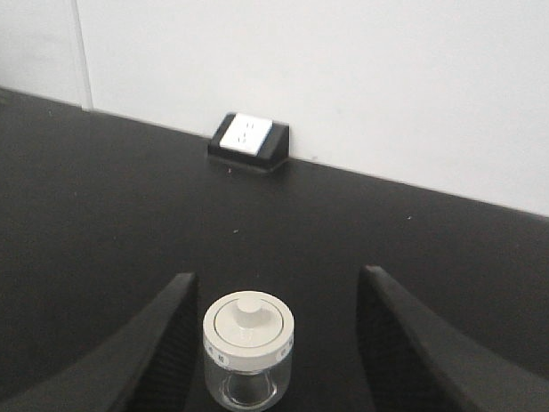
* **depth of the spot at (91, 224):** 67 cm
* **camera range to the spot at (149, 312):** 10 cm
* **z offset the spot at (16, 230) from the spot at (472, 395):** 59 cm
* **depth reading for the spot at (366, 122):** 82 cm
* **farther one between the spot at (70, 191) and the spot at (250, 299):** The spot at (70, 191)
